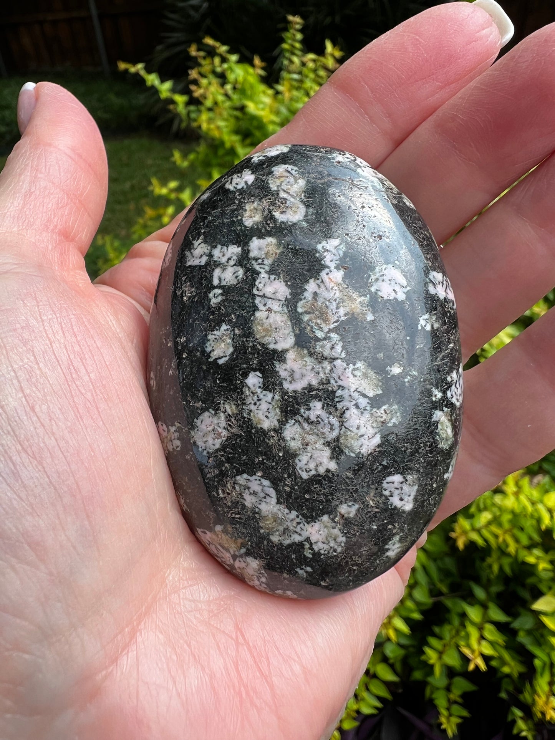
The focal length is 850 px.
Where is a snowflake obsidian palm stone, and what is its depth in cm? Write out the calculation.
Pixel: (304, 371)
Edges: (297, 149), (315, 596)
Apparent size = sqrt((315 - 297)^2 + (596 - 149)^2) = 447 px
Real size: about 7.2 cm
Distance from the camera = focal length * real size / apparent size = 850 * 7.2 / 447 = 13.7 cm
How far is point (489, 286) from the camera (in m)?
0.167
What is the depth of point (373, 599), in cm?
15.7
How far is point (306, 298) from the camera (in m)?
0.135
